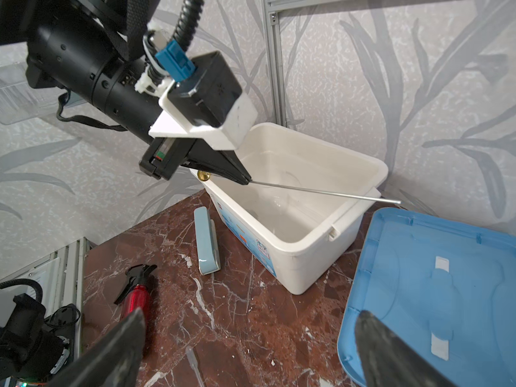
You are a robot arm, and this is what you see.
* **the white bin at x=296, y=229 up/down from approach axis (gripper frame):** 210 millimeters down
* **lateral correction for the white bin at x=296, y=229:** 123 millimeters to the right
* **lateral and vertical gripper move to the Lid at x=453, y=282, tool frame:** 350 millimeters to the right, then 199 millimeters down
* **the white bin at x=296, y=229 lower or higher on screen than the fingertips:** higher
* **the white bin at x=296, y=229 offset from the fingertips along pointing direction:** 361 millimeters
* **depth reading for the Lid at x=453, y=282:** 364 millimeters
